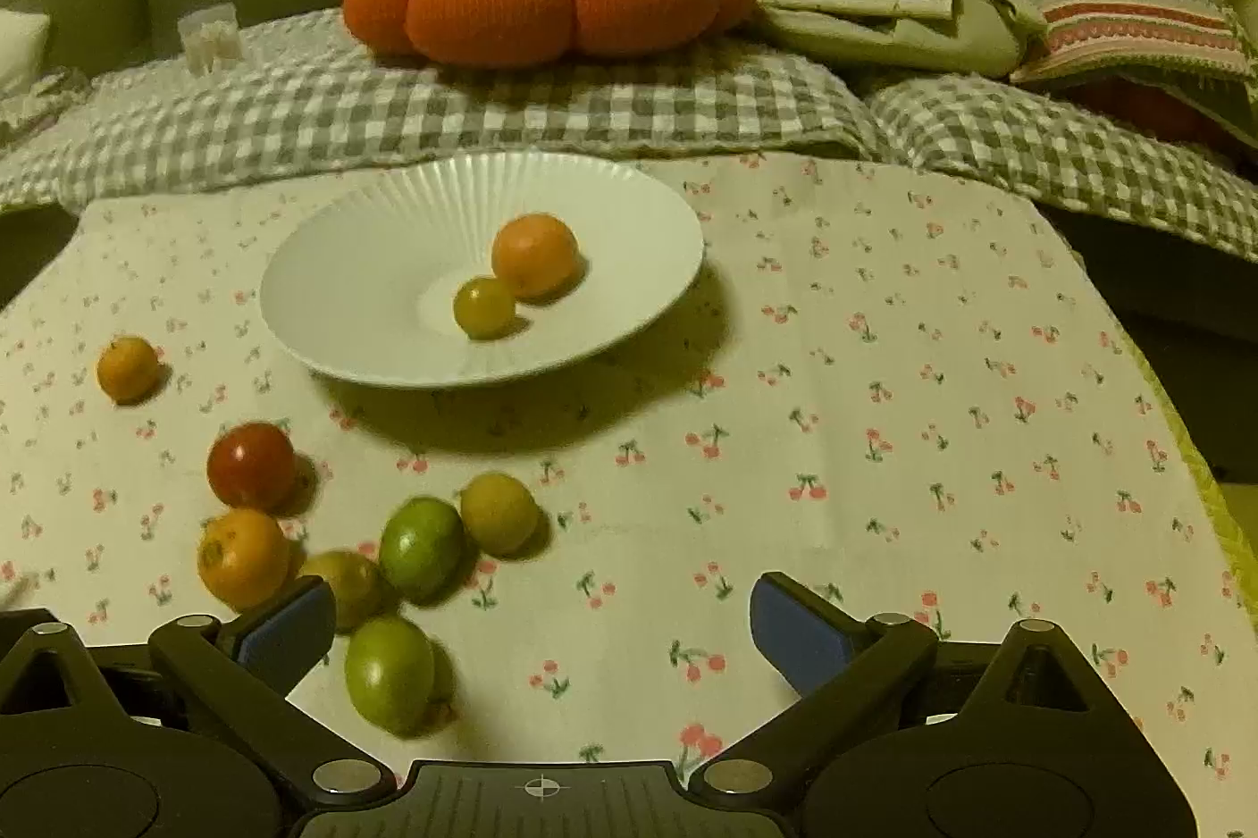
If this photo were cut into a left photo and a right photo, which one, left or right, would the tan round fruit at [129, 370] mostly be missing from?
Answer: right
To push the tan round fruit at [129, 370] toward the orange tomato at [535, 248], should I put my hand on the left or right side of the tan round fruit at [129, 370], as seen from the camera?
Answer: left
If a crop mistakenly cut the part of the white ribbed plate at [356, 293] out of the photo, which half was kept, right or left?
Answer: right
